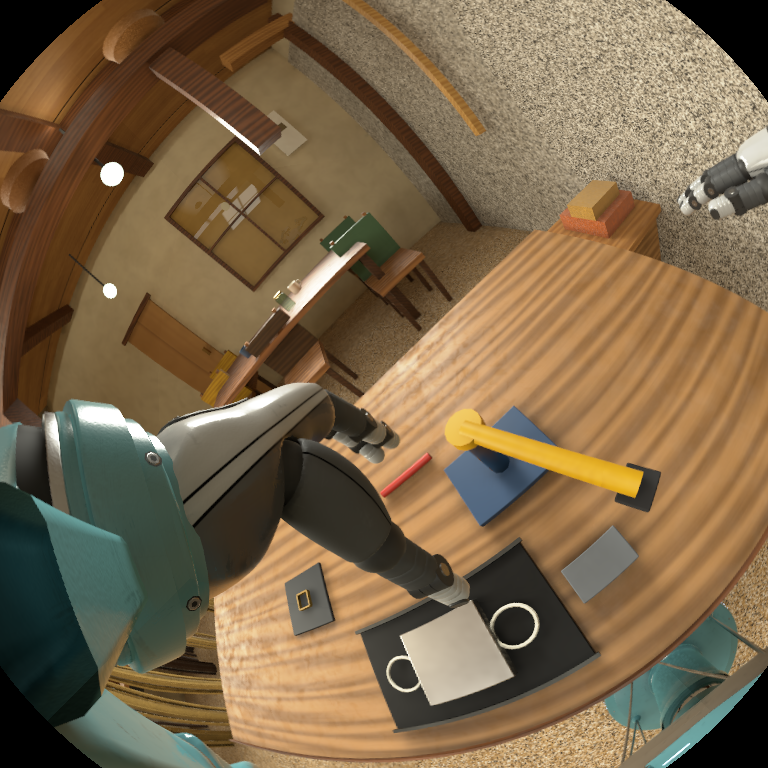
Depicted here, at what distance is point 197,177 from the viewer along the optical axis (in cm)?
216.3

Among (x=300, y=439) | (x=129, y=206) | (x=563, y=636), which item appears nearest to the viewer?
(x=300, y=439)

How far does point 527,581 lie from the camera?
29.6 centimetres

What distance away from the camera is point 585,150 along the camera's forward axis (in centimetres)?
91.9

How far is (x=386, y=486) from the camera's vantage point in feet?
1.910

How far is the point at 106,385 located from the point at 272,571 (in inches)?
177.44

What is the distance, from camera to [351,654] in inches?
14.84

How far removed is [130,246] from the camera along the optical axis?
225.4 centimetres

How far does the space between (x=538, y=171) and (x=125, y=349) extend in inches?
194.74

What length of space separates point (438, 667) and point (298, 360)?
7.484ft

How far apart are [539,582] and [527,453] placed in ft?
0.681

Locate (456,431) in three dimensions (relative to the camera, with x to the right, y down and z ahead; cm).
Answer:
(9.1, 5.9, 34.9)

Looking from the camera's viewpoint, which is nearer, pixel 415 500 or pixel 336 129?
pixel 415 500

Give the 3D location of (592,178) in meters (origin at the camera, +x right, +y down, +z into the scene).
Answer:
(1.216, -1.199, 1.051)

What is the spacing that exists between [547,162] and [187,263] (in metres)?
3.712

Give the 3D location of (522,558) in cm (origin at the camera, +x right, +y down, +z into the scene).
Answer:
(19.6, 24.7, 32.2)

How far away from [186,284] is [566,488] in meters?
3.906

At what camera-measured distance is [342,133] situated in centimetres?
247.6

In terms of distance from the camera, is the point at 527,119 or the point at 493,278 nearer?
the point at 493,278

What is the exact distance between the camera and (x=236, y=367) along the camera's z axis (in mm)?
2640

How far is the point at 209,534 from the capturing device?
0.046 meters

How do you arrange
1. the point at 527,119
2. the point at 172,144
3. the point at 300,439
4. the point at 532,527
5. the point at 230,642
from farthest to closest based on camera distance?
the point at 172,144 → the point at 527,119 → the point at 230,642 → the point at 532,527 → the point at 300,439

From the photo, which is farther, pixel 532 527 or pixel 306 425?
pixel 532 527
